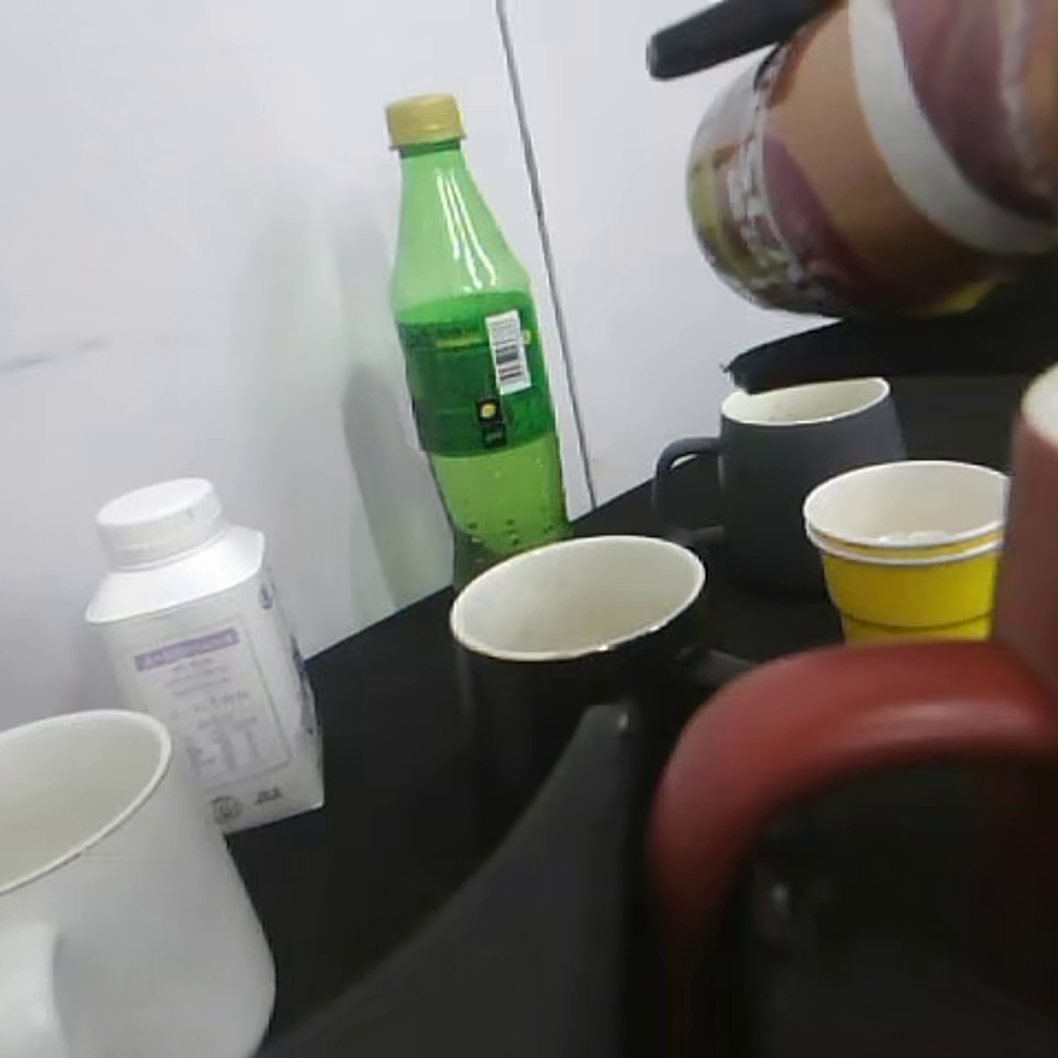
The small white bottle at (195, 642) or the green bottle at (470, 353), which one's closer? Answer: the small white bottle
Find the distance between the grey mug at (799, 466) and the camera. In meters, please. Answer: approx. 0.465 m
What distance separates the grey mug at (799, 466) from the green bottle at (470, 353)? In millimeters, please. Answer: approx. 147 mm
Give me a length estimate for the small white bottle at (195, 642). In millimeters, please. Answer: approx. 125 mm
